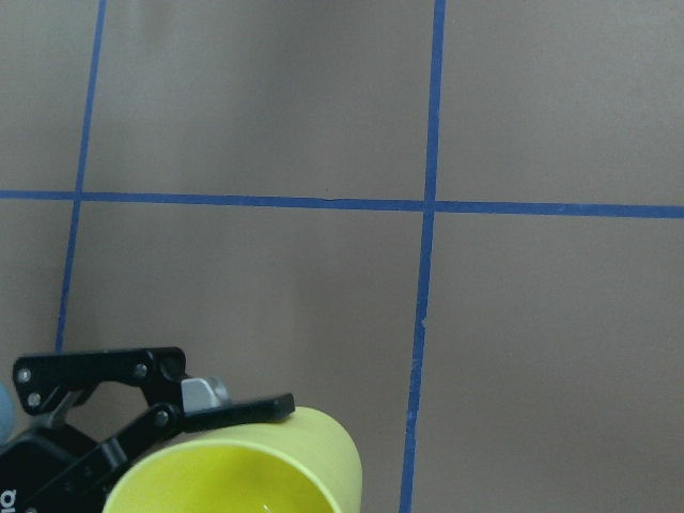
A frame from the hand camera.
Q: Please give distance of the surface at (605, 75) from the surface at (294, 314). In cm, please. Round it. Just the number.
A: 34
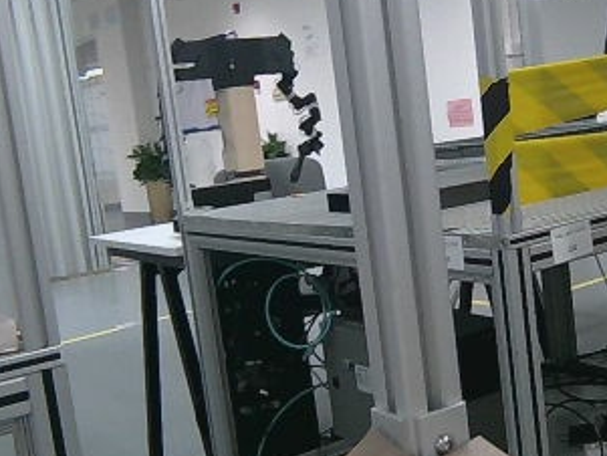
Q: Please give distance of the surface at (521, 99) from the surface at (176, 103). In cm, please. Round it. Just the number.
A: 115
